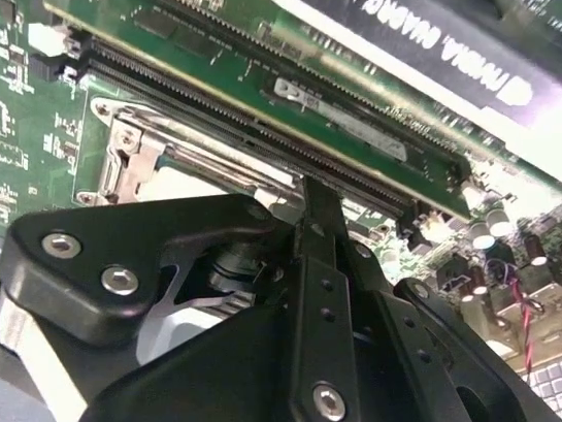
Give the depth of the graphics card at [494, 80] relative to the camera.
6.1 centimeters
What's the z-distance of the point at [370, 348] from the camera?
9.1 centimeters
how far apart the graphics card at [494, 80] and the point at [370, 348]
6.0 centimeters
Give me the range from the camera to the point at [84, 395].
6.3 centimeters
